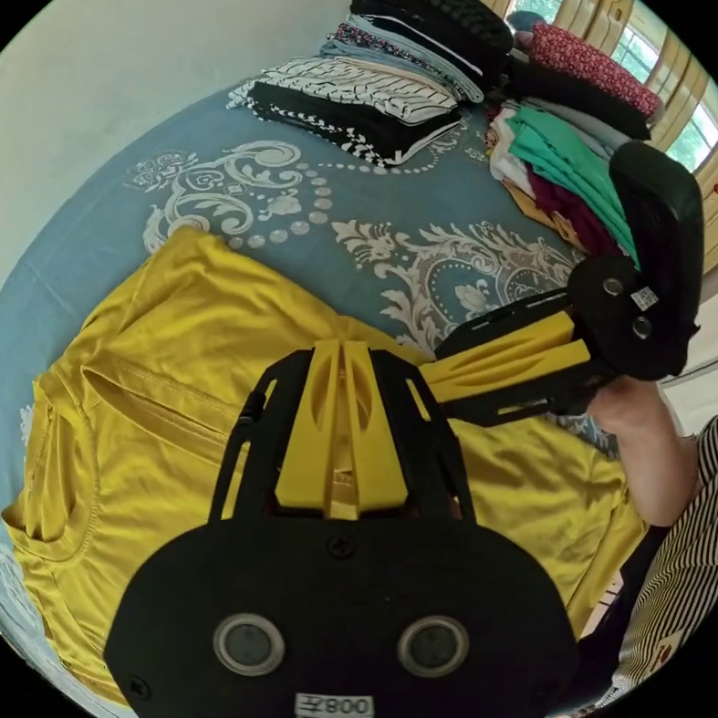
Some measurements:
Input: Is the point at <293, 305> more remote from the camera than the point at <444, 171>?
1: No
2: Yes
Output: 1
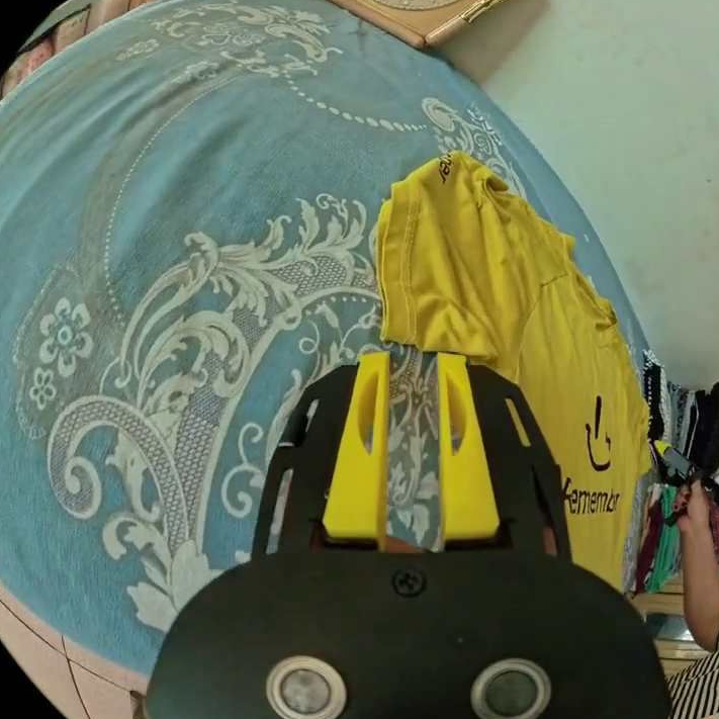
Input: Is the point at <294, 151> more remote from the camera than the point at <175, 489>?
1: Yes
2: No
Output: 1
